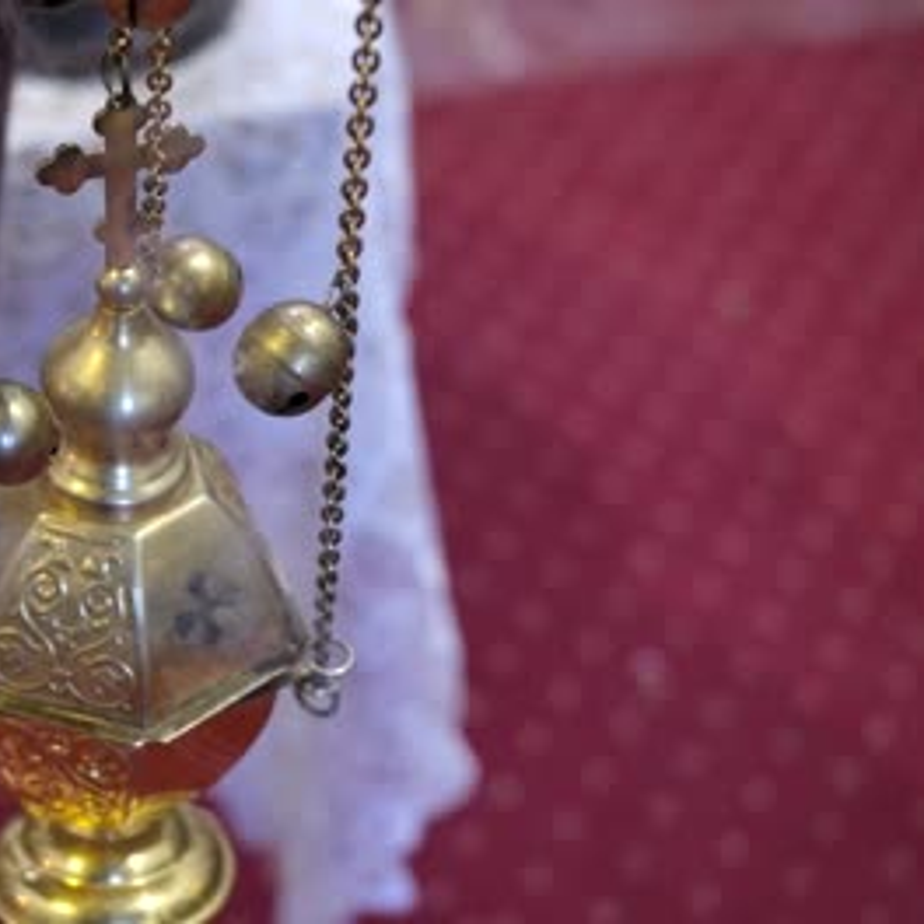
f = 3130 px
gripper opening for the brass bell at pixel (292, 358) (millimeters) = 29
